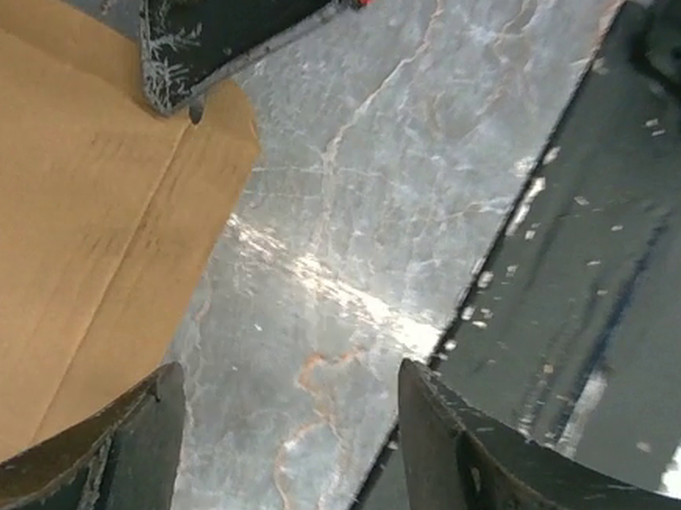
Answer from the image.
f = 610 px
Need depth of point (383, 95) from the camera. (Unit: cm) Round it. Use a full sentence. The scene depth at point (383, 95) is 24cm.
please estimate depth for point (183, 95)
(Unit: cm) Round it. Use a full sentence. From the lens, point (183, 95) is about 19cm away.
If I drew a straight line from point (80, 439) to point (472, 278), how long would it be? (Unit: cm) Round it. Use a full sentence. The distance from point (80, 439) to point (472, 278) is 18cm.
So how far away from us is point (480, 396) in this picture? (Unit: cm) Round it. Use a full sentence. From where the picture was taken, point (480, 396) is about 24cm away.
